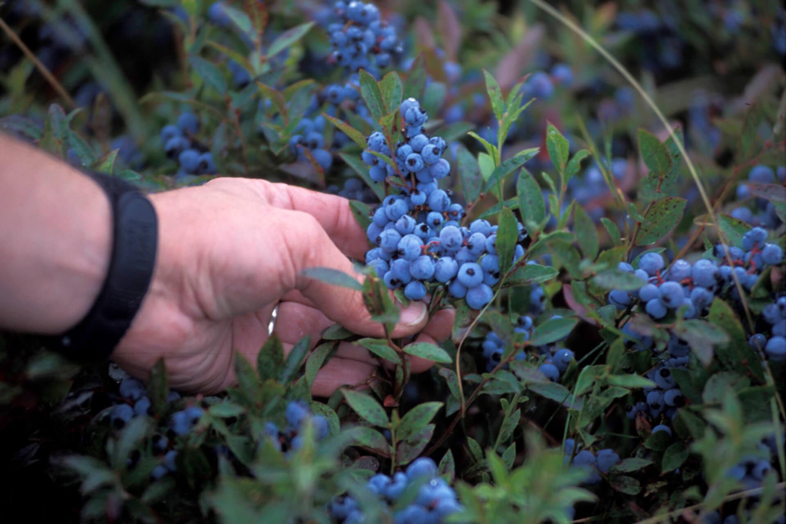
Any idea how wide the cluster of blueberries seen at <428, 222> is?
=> 5.8 centimeters
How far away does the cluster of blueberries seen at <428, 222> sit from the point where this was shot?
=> About 34.0 centimeters.
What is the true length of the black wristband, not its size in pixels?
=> Best guess, 6.3 centimeters.
